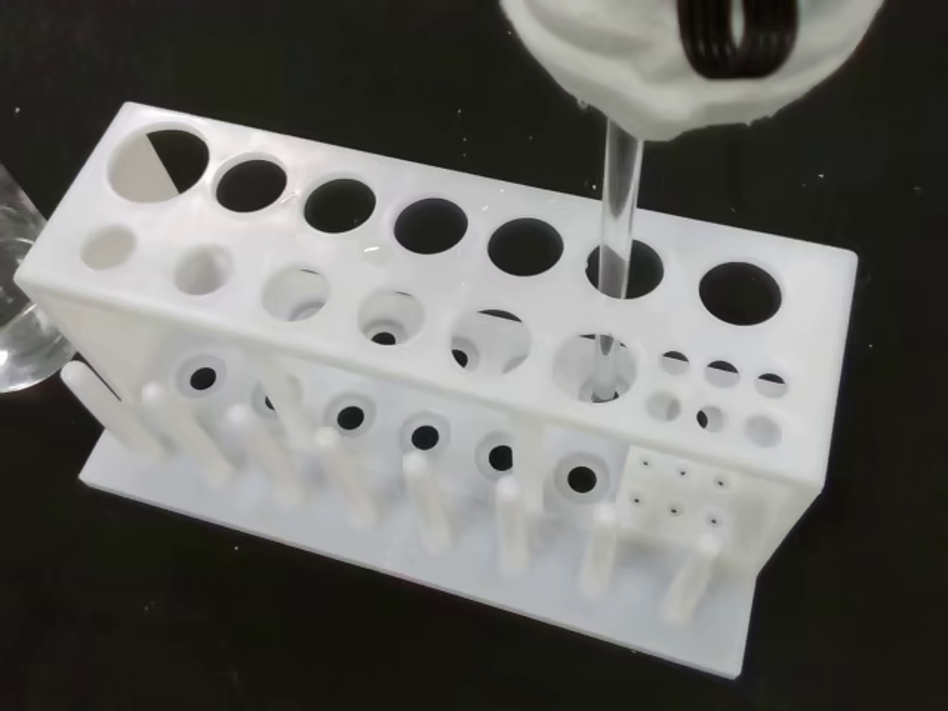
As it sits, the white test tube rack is 0.09m tall.
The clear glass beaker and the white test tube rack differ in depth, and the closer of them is the white test tube rack.
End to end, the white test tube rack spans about 0.23m.
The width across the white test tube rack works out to 0.13m.
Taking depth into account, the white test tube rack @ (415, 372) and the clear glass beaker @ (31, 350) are 0.18m apart.
